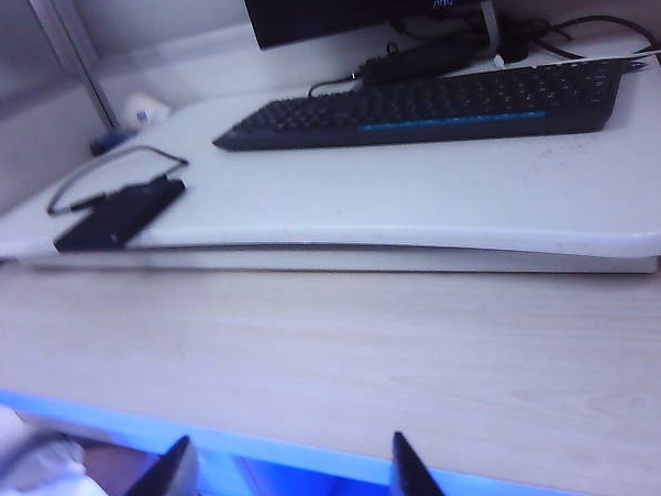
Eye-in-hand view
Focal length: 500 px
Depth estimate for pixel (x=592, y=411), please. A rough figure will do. About 0.27 m.
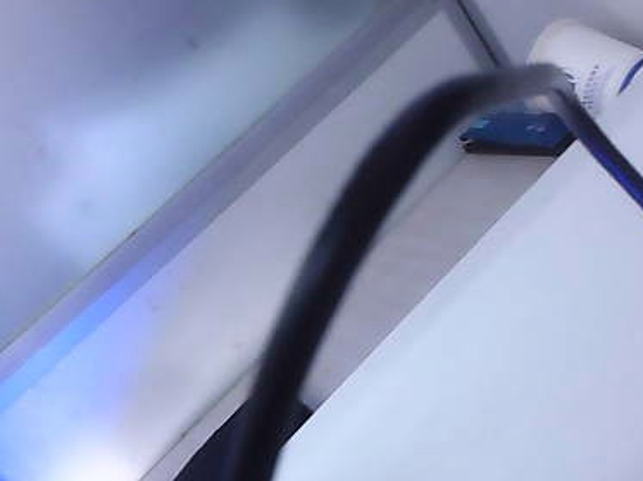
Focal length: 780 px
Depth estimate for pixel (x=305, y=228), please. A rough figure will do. About 0.76 m.
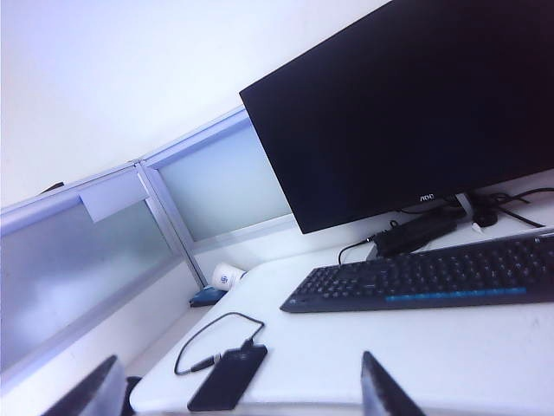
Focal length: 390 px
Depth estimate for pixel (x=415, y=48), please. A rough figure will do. About 0.60 m.
